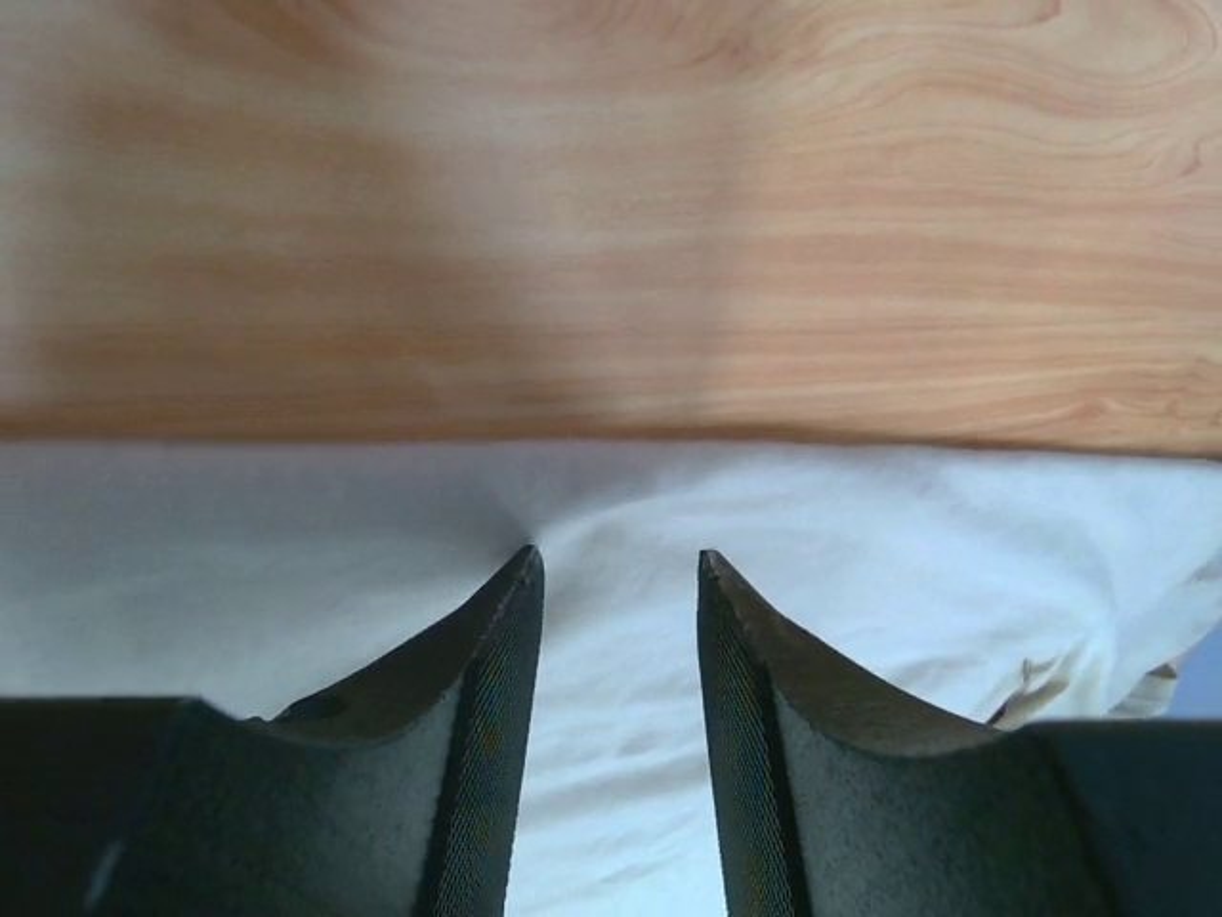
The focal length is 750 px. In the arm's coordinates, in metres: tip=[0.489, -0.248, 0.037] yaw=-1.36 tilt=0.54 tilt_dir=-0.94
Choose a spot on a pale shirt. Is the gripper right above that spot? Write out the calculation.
Pale shirt: at (862, 574)
Going straight down, the gripper lands at: (580, 515)
Offset right in the image: about 0.096 m
Offset up in the image: about -0.066 m
Image right, in the arm's axes = (cos(yaw), sin(yaw)) = (cos(-1.36), sin(-1.36)) = (0.209, -0.978)
Image up, in the arm's axes = (-sin(yaw), cos(yaw)) = (0.978, 0.209)
Move = offset right * image right + offset up * image up = 0.096 * (0.209, -0.978) + (-0.066) * (0.978, 0.209) = (-0.044, -0.108) m
Goal = tip + move = (0.489, -0.248) + (-0.044, -0.108) = (0.445, -0.356) m
Distance to move = sqrt((-0.044)^2 + (-0.108)^2) = 0.117 m
Lined up (within 0.02 m)? 0.117 >= 0.02, so no
